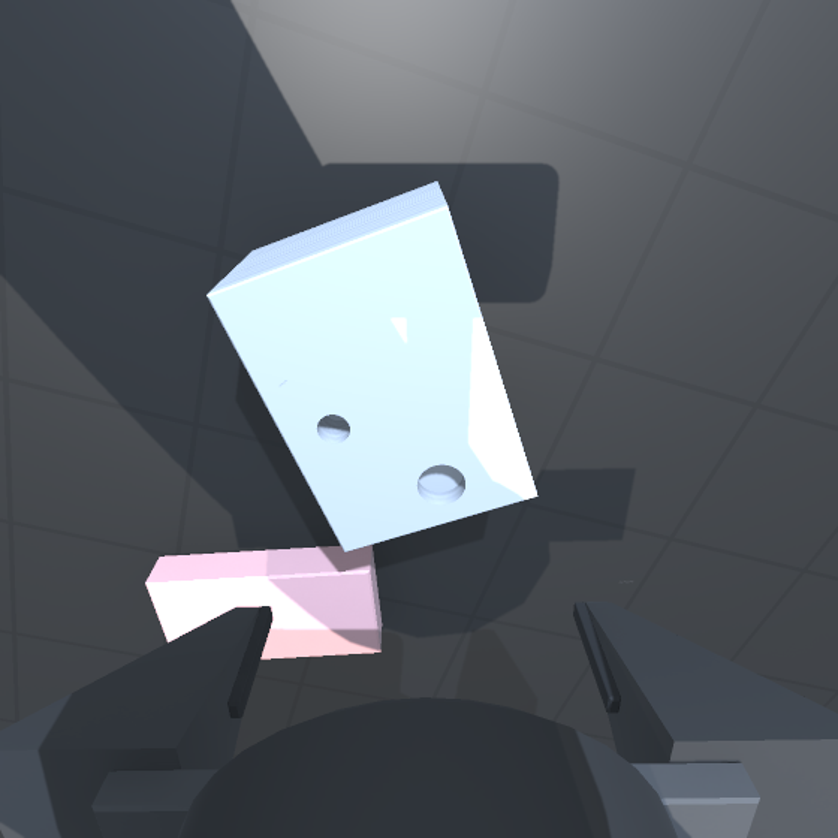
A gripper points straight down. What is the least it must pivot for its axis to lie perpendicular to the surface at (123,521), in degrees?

approx. 0 deg

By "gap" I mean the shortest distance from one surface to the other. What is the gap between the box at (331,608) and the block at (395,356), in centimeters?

approx. 3 centimetres

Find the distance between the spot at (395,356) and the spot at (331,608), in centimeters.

approx. 11 centimetres

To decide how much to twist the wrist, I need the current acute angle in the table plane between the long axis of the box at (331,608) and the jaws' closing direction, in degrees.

approx. 3 deg

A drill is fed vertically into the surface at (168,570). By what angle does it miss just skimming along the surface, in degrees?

approx. 0 deg

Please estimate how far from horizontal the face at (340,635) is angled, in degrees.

approx. 0 deg

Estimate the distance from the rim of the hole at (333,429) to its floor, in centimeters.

approx. 1 centimetre

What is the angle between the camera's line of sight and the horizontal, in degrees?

approx. 62 deg

